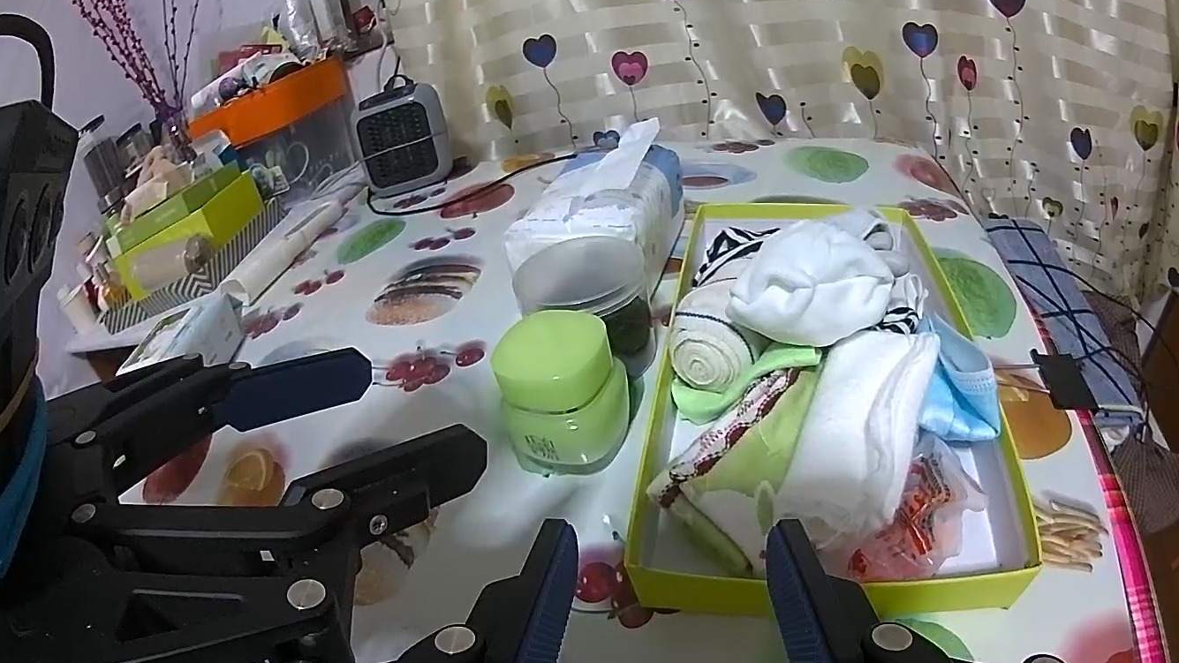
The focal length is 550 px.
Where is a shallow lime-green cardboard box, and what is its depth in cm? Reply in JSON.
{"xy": [706, 588], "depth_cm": 17.5}
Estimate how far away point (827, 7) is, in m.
0.542
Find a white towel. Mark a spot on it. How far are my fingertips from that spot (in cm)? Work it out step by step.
Where the fingertips would meet: at (671, 547), depth ≈ 12.9 cm
White towel: at (712, 353), depth ≈ 23.8 cm
Ahead = object depth − fingertip depth = 23.8 − 12.9 = 10.9 cm
Right of the fingertips ≈ 1.9 cm
Down from the fingertips ≈ -5.6 cm
Straight-line distance = √(ahead² + right² + down²) = √(10.9² + 1.9² + (-5.6)²) = 12.4 cm
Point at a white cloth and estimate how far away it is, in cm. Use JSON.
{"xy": [849, 469], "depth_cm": 17.5}
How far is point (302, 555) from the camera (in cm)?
8.2
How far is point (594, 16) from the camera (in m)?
0.581
